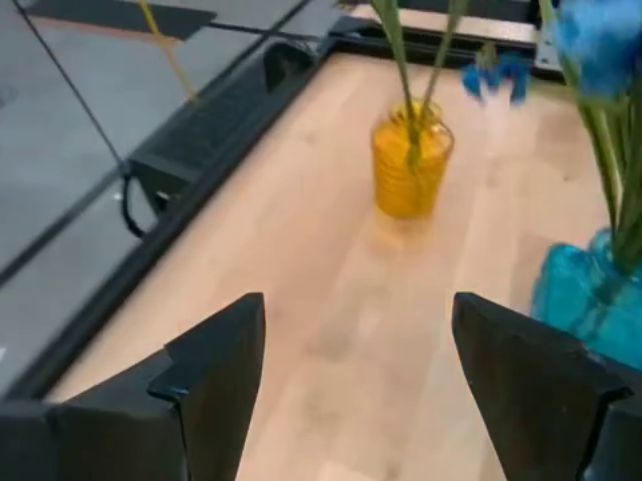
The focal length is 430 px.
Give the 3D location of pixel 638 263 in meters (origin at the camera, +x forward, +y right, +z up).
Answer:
(0.220, 0.162, -0.012)

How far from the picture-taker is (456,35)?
25.35 inches

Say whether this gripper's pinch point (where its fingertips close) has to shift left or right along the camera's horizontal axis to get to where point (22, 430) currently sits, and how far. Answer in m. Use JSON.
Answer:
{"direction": "left", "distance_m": 0.034}

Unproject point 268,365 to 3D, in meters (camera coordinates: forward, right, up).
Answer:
(0.333, -0.041, -0.097)

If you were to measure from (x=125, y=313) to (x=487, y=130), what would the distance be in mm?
441

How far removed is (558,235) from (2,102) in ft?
9.931

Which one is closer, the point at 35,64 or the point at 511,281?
the point at 511,281

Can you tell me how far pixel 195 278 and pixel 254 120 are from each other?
231mm

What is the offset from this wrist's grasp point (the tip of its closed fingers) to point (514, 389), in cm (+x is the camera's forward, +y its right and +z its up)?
(-3.0, 2.6, -0.7)

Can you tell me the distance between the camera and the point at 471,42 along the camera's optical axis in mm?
630

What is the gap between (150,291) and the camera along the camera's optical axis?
384 millimetres

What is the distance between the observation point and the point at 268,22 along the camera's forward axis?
297.8 centimetres

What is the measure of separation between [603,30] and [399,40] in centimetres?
17.3

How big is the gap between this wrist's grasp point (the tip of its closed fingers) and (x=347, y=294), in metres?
0.265

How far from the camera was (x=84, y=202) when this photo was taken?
1863 millimetres

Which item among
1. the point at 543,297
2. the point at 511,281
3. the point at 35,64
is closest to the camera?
the point at 543,297

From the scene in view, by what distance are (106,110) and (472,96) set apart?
7.611 ft

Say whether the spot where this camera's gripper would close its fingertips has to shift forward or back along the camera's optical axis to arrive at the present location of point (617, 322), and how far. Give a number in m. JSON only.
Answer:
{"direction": "forward", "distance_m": 0.130}

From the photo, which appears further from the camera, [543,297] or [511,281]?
[511,281]

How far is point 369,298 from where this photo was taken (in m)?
0.369

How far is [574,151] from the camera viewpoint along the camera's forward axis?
0.482 meters

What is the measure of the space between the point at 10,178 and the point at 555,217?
234.0 centimetres

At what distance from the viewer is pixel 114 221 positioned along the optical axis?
70.25 inches

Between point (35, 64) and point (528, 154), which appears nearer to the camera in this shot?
point (528, 154)

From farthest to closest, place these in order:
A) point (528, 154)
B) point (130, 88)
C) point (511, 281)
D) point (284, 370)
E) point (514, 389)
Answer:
1. point (130, 88)
2. point (528, 154)
3. point (511, 281)
4. point (284, 370)
5. point (514, 389)

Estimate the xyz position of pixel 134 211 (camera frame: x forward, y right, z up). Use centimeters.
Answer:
(148.5, -64.2, 9.8)

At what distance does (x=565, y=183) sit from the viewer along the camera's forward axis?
0.448m
